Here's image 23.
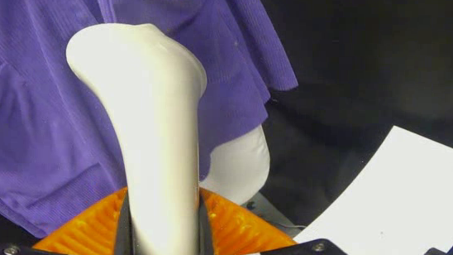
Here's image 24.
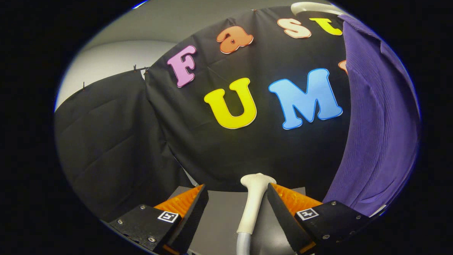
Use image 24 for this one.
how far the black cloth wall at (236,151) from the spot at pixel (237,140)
about 7.8 cm

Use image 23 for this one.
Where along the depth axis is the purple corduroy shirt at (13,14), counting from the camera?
about 15.4 cm

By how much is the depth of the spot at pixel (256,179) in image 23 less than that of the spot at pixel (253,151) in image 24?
34.3 cm

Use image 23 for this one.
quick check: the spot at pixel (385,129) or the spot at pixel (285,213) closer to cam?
the spot at pixel (385,129)

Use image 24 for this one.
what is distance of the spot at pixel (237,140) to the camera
about 76.0 cm

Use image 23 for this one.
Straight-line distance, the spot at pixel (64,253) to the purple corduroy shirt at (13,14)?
about 21.4 cm

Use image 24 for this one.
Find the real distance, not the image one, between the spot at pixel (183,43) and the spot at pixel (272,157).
about 109.7 cm

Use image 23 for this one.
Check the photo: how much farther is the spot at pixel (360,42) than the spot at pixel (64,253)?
about 52.5 cm

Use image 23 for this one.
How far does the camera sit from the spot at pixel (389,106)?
about 66.3 cm

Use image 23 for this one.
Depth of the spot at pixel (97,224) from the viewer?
about 10.2 cm

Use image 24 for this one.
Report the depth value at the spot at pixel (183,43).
about 70.3 cm

